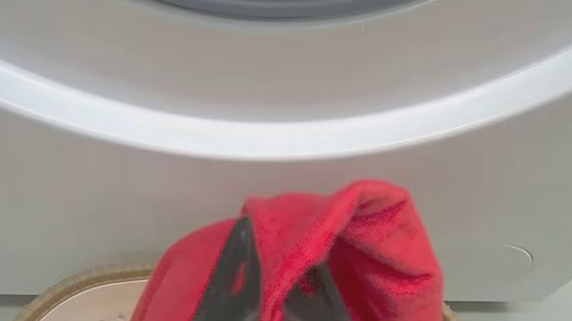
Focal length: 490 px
| 3D dist the spot at pixel <488, 44> to the spot at pixel <101, 273> | 0.250 m |
| 3D dist the spot at pixel <516, 31> to the spot at pixel <45, 312> | 0.294 m |
| 3D dist the spot at pixel <84, 3> to the spot at pixel <181, 54> | 0.048 m |
| nearer of the spot at pixel <45, 312> and the spot at pixel <181, 54> | The spot at pixel <181, 54> |
| the spot at pixel <101, 273> vs the spot at pixel <315, 60> depth delta | 0.050 m |
| sensor-to-spot at pixel <488, 44> distance | 0.231 m |
| range to the spot at pixel <84, 3> | 0.222 m |
| the spot at pixel <516, 31> depth (from camera) | 0.225 m |
